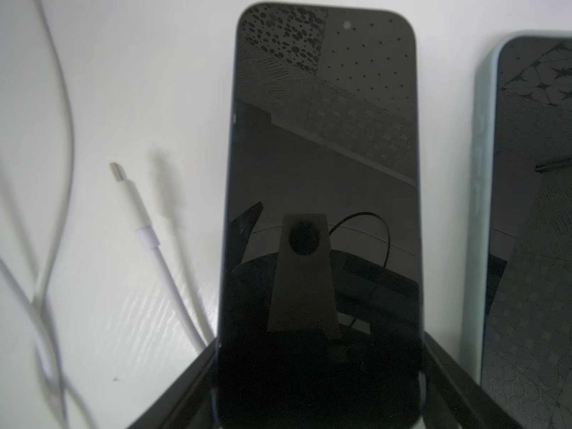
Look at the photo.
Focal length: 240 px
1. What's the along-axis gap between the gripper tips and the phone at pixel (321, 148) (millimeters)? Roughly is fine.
32mm
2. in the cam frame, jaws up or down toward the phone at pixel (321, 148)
up
